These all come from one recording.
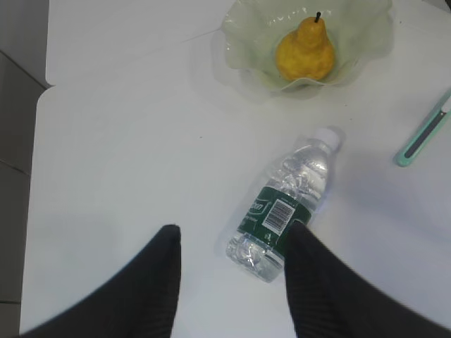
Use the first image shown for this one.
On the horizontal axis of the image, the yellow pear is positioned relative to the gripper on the right.
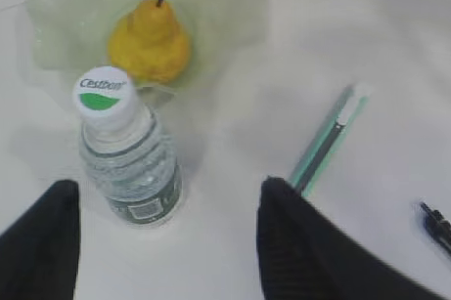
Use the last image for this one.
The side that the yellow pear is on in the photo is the left.
